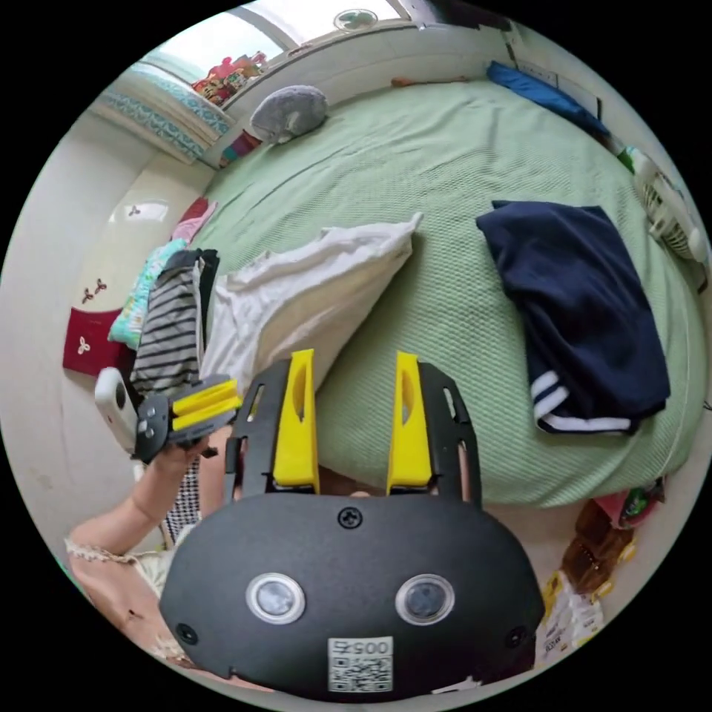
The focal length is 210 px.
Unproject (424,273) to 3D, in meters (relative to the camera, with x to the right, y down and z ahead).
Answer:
(0.082, -0.109, 0.237)

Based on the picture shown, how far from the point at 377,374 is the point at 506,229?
0.736ft

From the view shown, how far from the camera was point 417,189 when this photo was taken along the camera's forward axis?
0.259 meters

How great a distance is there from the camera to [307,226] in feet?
1.171

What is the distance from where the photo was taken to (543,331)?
0.479 feet

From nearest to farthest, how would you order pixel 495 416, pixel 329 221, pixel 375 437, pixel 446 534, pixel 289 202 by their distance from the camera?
pixel 446 534
pixel 495 416
pixel 375 437
pixel 329 221
pixel 289 202

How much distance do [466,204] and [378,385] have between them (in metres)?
0.283

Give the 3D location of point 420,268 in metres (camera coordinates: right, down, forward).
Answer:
(0.077, -0.118, 0.240)

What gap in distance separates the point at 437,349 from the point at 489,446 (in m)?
0.124

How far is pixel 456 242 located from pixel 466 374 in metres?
0.167

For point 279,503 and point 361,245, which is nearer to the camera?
point 279,503

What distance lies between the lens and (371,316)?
262 millimetres

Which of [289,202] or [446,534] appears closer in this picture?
[446,534]

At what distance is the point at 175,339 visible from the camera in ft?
1.337

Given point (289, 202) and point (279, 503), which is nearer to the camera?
point (279, 503)

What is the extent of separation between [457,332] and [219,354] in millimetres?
478

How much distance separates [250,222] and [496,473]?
2.502 feet

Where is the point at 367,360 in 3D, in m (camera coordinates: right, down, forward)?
(0.011, -0.001, 0.256)

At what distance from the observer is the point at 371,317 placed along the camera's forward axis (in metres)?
0.262

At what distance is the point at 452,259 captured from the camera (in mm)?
222

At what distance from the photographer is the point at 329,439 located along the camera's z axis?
0.268m

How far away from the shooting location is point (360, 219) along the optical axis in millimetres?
293

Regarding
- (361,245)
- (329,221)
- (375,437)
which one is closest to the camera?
(375,437)
